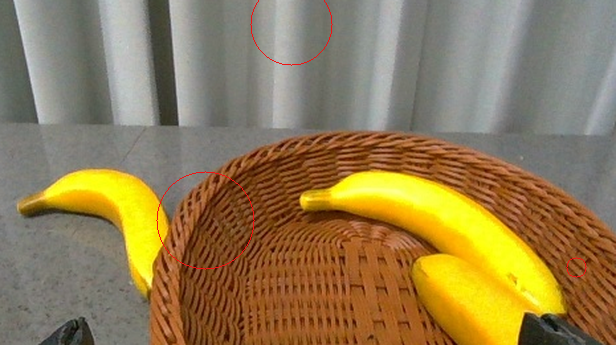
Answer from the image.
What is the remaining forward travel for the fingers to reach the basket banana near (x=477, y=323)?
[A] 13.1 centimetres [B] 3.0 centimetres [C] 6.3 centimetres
A
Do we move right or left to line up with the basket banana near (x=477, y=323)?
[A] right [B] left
A
